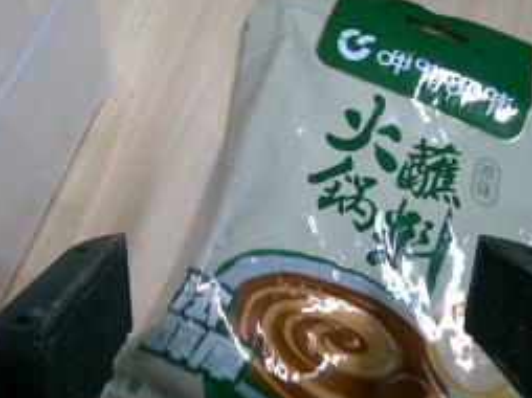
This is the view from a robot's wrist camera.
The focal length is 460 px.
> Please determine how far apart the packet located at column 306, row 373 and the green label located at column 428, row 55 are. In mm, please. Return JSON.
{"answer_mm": 112}
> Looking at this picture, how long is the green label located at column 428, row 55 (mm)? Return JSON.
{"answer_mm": 75}
